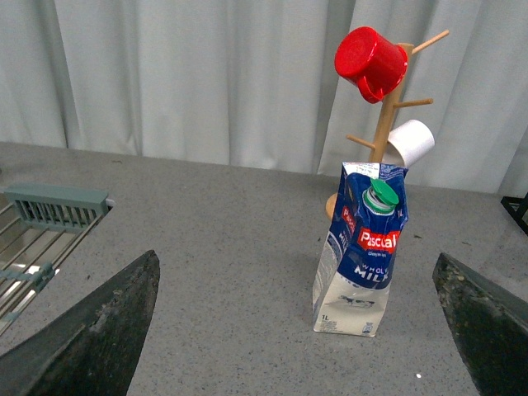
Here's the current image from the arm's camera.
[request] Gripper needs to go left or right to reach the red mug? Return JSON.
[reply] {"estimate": "right"}
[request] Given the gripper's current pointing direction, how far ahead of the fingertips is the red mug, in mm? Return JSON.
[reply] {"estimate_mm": 353}
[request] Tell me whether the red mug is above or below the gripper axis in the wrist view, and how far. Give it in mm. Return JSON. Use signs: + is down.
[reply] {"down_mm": -17}
